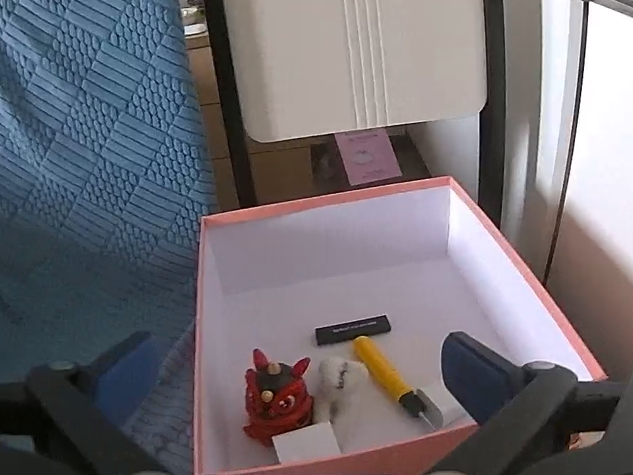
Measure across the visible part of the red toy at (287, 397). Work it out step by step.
Physical size ~ 5.5 cm
Edge pixels: (246, 397), (312, 398)
Size in the image = sqrt((312 - 246)**2 + (398 - 397)**2) = 66 px
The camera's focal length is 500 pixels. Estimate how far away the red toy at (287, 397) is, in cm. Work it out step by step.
Depth = focal length * physical size / size in the image = 500 * 5.5 / 66 = 41.7 cm
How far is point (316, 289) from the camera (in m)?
0.604
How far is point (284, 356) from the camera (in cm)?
52.1
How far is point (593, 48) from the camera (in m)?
0.445
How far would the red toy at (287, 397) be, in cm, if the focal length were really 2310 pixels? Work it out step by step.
Depth = focal length * physical size / size in the image = 2310 * 5.5 / 66 = 192.5 cm
